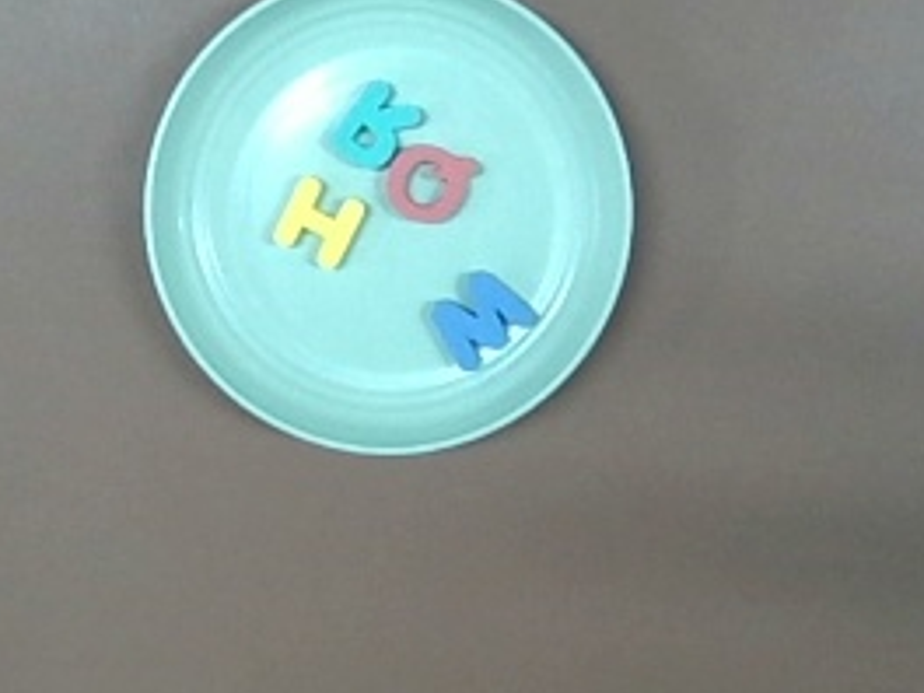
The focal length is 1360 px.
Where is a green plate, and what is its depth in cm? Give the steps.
Location: (222, 299)
Edges: (145, 210), (635, 210)
Apparent size = 635 - 145 = 490 px
True size ≈ 20.0 cm
Depth = focal length × true size / apparent size = 1360 × 20.0 / 490 = 55.5 cm
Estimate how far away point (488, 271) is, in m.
0.577
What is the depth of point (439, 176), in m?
0.570
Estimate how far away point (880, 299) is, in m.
0.586
